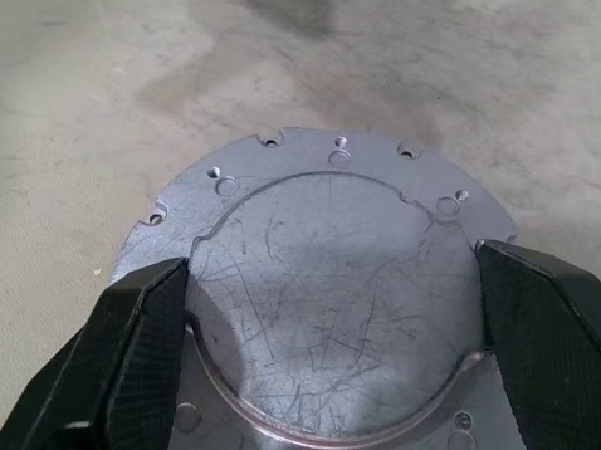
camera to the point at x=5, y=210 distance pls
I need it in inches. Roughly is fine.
6 inches.
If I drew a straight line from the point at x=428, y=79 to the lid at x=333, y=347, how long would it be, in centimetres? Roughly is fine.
12 centimetres.
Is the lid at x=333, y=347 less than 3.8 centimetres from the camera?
No.
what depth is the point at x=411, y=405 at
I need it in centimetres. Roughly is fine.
9 centimetres.
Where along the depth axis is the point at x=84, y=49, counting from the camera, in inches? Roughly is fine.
7 inches.
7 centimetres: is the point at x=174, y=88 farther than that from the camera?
Yes.
